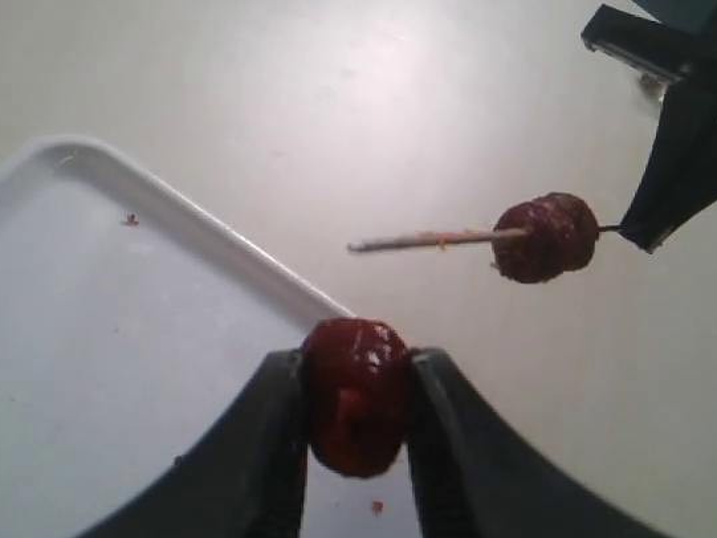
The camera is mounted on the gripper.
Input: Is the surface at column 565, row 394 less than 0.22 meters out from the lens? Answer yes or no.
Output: No
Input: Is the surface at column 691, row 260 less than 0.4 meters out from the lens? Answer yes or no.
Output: No
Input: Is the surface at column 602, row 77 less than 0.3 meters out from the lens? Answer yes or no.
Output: No
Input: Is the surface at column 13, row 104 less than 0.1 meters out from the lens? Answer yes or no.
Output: No
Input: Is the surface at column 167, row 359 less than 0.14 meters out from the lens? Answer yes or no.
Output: No
